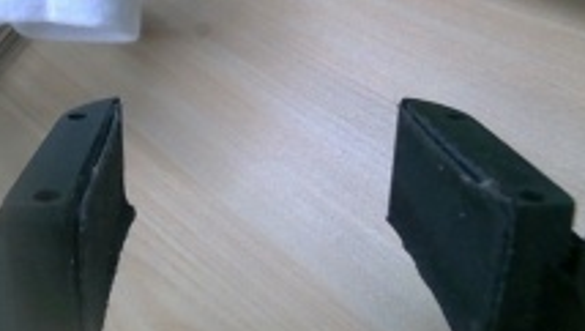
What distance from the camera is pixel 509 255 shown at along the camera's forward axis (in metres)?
0.076

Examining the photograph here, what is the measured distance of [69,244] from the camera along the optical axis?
69mm

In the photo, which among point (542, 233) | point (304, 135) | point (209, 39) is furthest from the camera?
point (209, 39)

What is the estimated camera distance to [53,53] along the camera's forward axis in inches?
8.78

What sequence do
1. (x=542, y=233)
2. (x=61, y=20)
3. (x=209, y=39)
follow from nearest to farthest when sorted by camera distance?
(x=542, y=233) < (x=61, y=20) < (x=209, y=39)

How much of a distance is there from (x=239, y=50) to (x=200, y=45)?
1.6 cm

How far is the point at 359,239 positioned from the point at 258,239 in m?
0.028

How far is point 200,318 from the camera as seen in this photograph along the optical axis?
6.44 inches

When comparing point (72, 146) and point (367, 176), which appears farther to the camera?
point (367, 176)

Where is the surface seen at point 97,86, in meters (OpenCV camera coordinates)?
(-0.072, -0.029, 0.209)

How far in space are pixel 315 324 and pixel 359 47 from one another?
8.1 cm

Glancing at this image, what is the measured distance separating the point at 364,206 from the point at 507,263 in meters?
0.086

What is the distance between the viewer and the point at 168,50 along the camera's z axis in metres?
0.205

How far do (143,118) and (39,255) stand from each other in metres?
0.132

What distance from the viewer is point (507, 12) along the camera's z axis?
17.1cm

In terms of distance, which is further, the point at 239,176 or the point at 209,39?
the point at 209,39

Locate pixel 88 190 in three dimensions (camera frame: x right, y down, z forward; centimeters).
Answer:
(-2.6, 0.3, 7.4)

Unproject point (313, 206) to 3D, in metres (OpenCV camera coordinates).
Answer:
(0.005, 0.011, 0.166)

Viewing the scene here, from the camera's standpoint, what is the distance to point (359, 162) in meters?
0.167

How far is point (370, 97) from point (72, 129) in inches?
4.09

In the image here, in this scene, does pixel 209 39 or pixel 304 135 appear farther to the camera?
pixel 209 39

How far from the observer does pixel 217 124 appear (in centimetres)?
18.6

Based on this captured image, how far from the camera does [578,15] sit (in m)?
0.165
